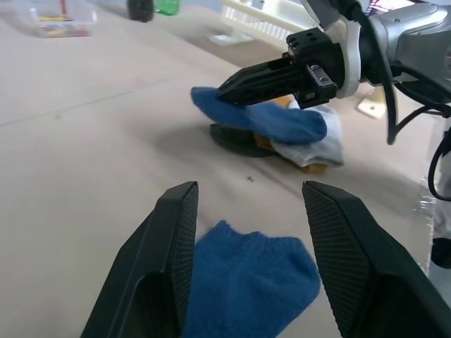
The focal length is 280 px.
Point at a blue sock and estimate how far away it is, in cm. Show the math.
Position in the image: (284, 124)
Edges: (195, 103), (326, 133)
Apparent size = √((326 − 195)² + (133 − 103)²) = 134 px
Physical size ≈ 14.7 cm
Distance from the camera = focal length × physical size ÷ apparent size = 280 × 14.7 ÷ 134 = 30.7 cm
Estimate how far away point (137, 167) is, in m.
0.253
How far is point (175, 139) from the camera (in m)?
0.298
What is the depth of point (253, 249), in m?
0.204
